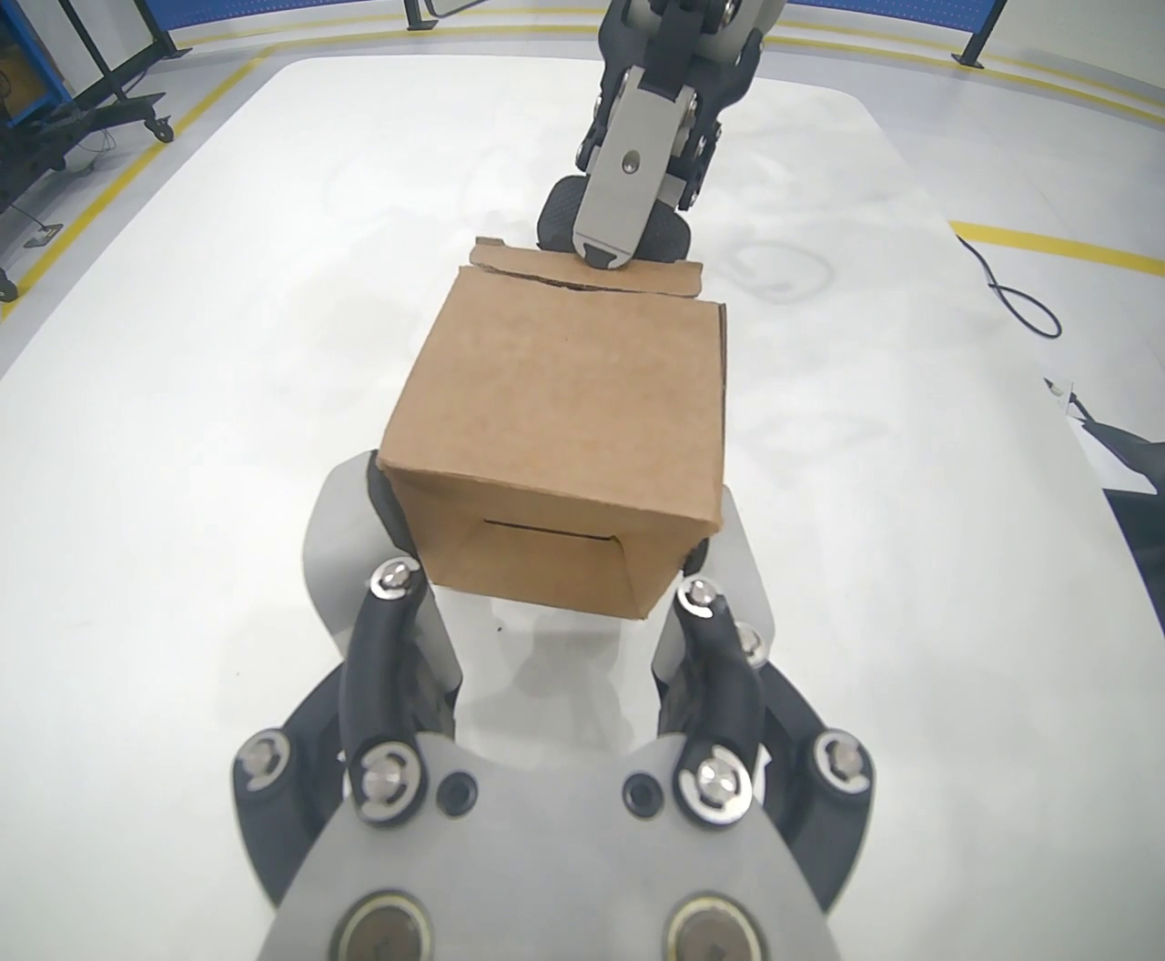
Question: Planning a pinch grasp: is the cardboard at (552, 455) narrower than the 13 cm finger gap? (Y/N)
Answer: Y

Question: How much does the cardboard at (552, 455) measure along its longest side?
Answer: 4.5 in

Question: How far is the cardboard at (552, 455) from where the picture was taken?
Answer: 3.7 in

